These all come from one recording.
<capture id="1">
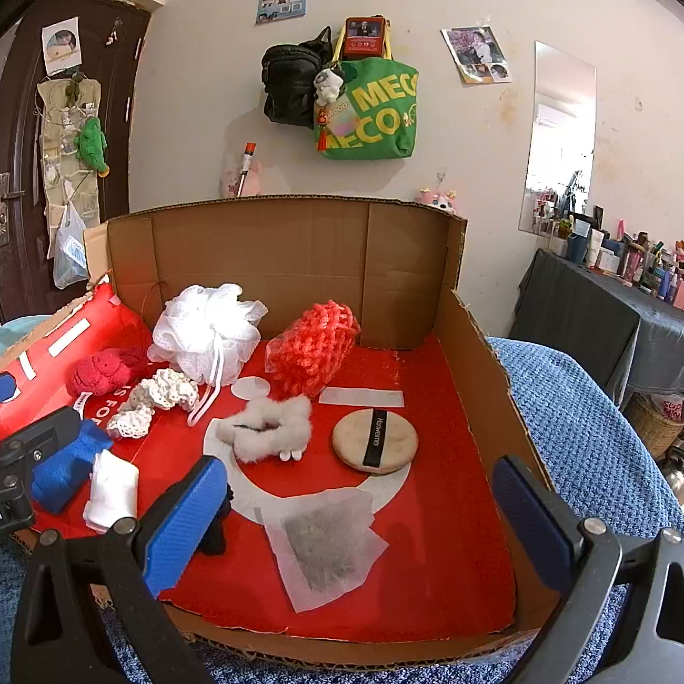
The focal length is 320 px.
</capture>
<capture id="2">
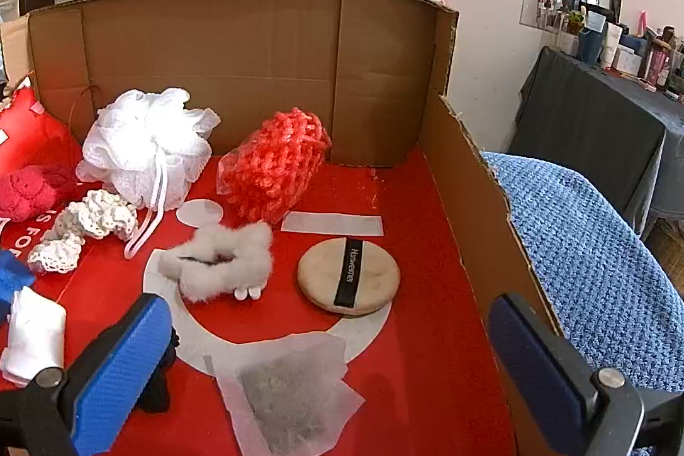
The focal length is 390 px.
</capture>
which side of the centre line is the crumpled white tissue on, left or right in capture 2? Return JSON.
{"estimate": "left"}
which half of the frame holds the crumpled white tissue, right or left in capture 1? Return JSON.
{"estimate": "left"}
